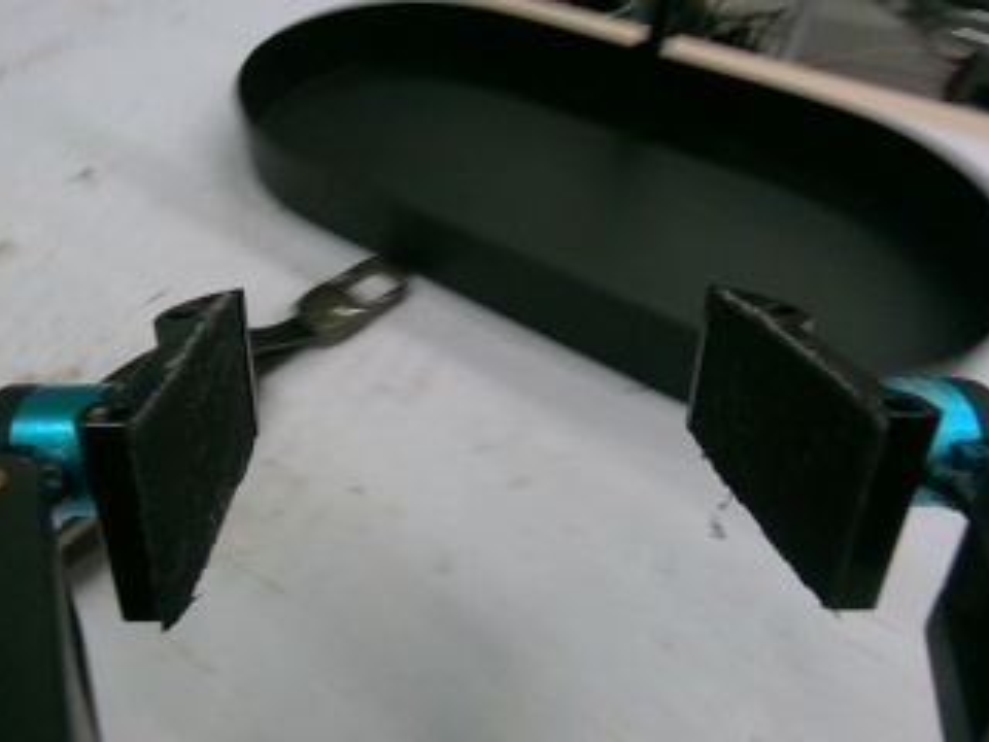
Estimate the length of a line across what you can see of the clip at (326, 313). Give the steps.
Physical span: about 2.0 cm
Edge pixels: (315, 289), (341, 342)
Apparent span = sqrt((341 - 315)^2 + (342 - 289)^2) = 59 px
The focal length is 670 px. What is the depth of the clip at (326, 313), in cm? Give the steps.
Distance = focal length * physical span / apparent span = 670 * 2.0 / 59 = 22.7 cm
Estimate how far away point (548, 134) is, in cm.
30.3
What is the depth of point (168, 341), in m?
0.091
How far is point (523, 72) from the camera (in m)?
0.325
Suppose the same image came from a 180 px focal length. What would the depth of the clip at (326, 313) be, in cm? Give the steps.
Distance = focal length * physical span / apparent span = 180 * 2.0 / 59 = 6.1 cm
